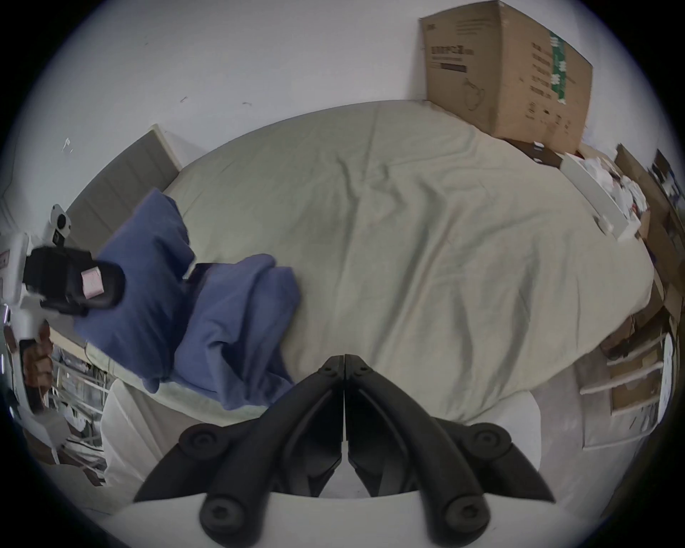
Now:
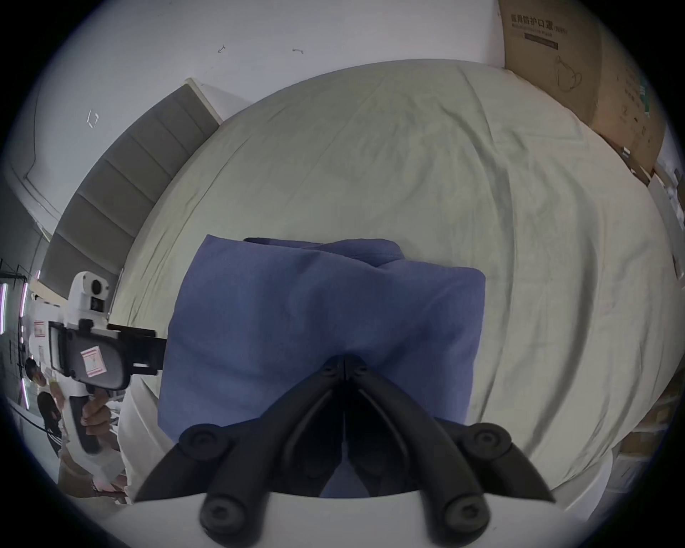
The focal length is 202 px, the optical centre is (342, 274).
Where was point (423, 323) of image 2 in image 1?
[283, 291]
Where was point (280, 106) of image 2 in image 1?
[229, 159]
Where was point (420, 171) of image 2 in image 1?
[303, 211]
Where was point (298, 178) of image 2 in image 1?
[234, 223]
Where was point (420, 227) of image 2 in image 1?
[294, 245]
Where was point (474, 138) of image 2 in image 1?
[349, 179]
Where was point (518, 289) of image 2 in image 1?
[350, 269]
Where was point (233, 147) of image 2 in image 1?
[192, 197]
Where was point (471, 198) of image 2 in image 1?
[330, 222]
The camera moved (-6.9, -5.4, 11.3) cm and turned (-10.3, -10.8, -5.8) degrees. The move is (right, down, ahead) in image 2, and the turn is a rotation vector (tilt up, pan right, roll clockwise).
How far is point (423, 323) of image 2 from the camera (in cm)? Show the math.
Same point in image 1: (283, 291)
Lens distortion: small
With the camera's turn undone = (283, 291) rotated by (10.3, 10.8, 5.8) degrees = (323, 251)
Parallax in x = 323 - 423 = -100 px
Pixels from centre = 323 - 342 = -19 px
Depth = (focal length · move right - pixels from centre · move ahead) / parallax = (202 · (-6.9) - (-19) · 11.3) / (-100) = (-1393.8 - (-214.7)) / (-100) = -1179.1 / (-100) = 11.8 cm
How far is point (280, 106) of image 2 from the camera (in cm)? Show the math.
Same point in image 1: (229, 159)
Lens distortion: too large to triangulate
Depth by eye ≈ 45.9 cm
